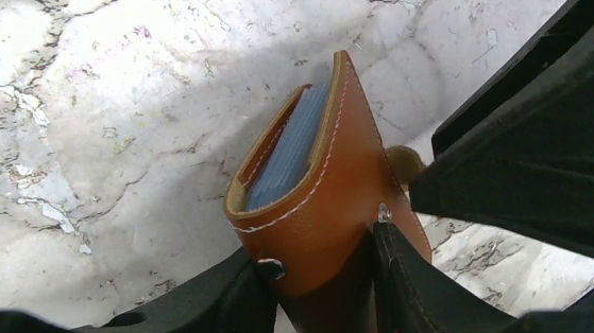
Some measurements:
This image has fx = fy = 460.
Input: Say how far the tool tip is from the brown card holder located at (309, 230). Report lengths in centimeters. Leave out the unit.
Output: 5
